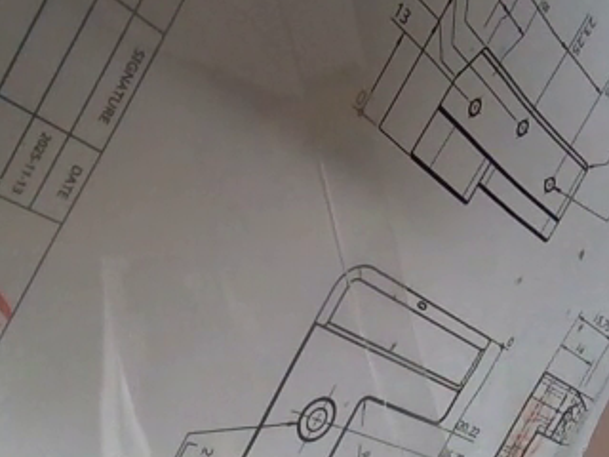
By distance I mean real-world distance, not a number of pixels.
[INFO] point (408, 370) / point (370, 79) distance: 5.5 centimeters.
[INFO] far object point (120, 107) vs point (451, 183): Point (451, 183).
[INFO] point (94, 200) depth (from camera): 8.7 centimeters.
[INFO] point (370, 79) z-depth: 10.8 centimeters.
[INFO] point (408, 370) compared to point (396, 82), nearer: Point (396, 82).
